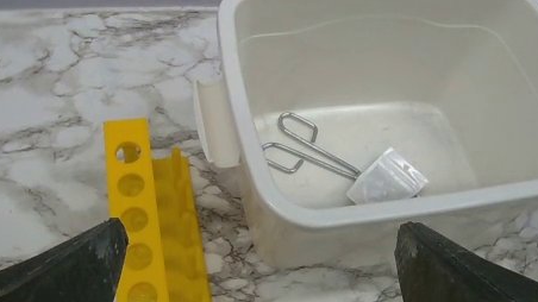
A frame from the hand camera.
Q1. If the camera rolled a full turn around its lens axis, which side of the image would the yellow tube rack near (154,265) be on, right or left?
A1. left

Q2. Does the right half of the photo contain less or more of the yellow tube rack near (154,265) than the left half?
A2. less

